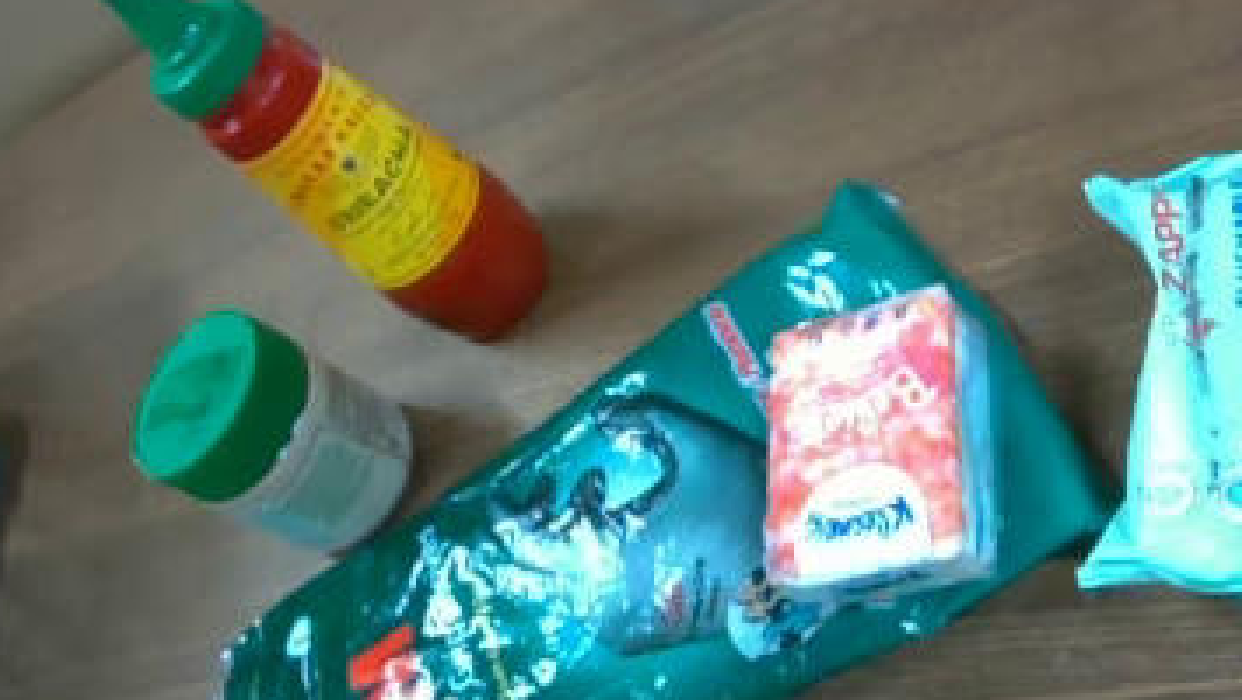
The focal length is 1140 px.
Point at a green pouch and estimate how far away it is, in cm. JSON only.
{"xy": [547, 638], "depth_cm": 34.9}
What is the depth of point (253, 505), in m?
0.40
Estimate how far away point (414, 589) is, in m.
0.39
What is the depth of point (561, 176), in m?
0.46
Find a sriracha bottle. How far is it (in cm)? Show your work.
Position in the image: (407, 208)
Edges: (274, 195), (360, 85)
Size in pixels = √((360 - 274)² + (195 - 85)²) = 140 px
Physical size ≈ 4.6 cm
Distance = focal length · physical size / size in pixels = 1140 · 4.6 / 140 = 37.5 cm
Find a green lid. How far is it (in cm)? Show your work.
Position in the image: (229, 386)
Edges: (181, 488), (263, 325)
Size in pixels = √((263 - 181)² + (488 - 325)²) = 182 px
Physical size ≈ 6.1 cm
Distance = focal length · physical size / size in pixels = 1140 · 6.1 / 182 = 38.2 cm
